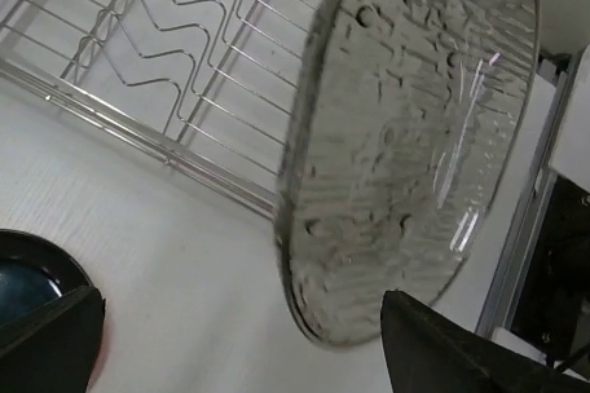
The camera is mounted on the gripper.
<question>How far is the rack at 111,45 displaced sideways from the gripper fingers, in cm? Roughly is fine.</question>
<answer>left: 13</answer>
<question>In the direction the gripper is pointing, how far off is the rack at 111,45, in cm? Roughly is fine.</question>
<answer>35</answer>
